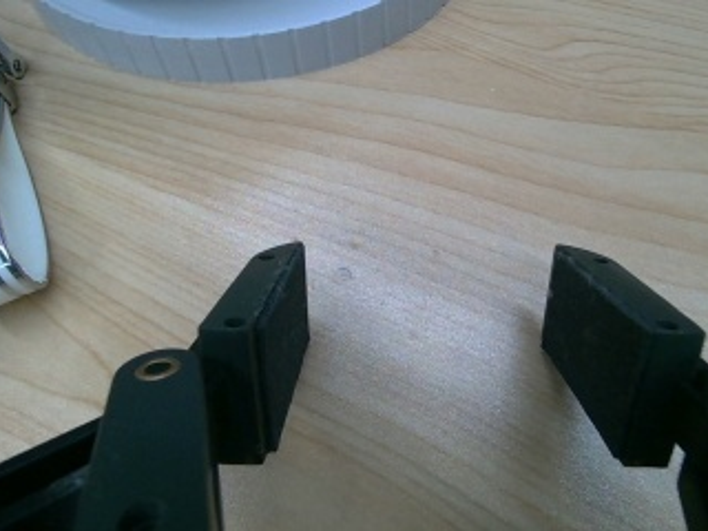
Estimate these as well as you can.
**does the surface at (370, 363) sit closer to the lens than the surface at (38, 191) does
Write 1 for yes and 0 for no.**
1

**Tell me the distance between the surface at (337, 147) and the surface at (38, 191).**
8.1 centimeters

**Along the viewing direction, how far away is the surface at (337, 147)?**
13.7 centimeters

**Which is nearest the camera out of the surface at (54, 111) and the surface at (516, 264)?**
The surface at (516, 264)

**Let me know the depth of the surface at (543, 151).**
13.3 centimeters

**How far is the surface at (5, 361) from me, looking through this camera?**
11.1 centimeters

